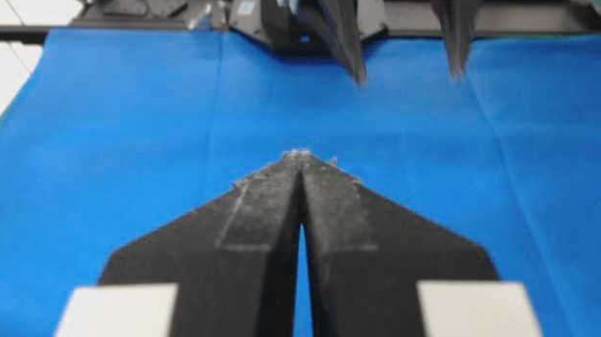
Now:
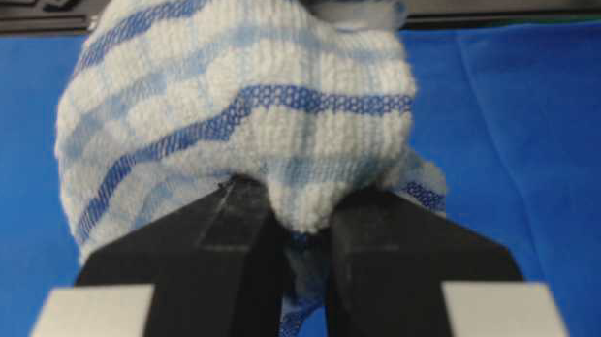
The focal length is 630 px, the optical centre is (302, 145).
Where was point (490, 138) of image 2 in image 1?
[479, 107]
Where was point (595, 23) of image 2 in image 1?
[568, 42]
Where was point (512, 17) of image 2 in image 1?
[505, 37]
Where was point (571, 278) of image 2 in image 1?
[529, 186]
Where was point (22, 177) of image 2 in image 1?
[145, 113]
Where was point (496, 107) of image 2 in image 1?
[486, 89]
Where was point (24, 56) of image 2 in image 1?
[140, 46]
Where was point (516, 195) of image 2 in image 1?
[495, 139]
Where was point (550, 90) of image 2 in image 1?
[528, 81]
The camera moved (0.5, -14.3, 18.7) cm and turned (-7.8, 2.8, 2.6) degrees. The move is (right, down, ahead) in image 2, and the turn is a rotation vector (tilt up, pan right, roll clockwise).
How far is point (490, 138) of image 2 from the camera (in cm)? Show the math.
Same point in image 1: (479, 107)
Lens distortion: small
Corrected for the turn = (479, 107) rotated by (7.8, -2.8, -2.6) degrees = (445, 13)
Parallax in y = 13 - 138 = -125 px
Pixels from centre = 13 - 145 = -132 px
Depth = (focal length * move down - pixels from centre * move ahead) / parallax = (630 * (-14.3) - (-132) * 18.7) / (-125) = (-9009 - (-2468.4)) / (-125) = -6540.6 / (-125) = 52.3 cm
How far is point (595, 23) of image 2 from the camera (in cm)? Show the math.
Same point in image 1: (568, 42)
Lens distortion: small
Corrected for the turn = (568, 42) rotated by (7.8, -2.8, -2.6) degrees = (534, -57)
Parallax in y = -57 - 23 = -80 px
Pixels from centre = -57 - 145 = -202 px
Depth = (focal length * move down - pixels from centre * move ahead) / parallax = (630 * (-14.3) - (-202) * 18.7) / (-80) = (-9009 - (-3777.4)) / (-80) = -5231.6 / (-80) = 65.4 cm
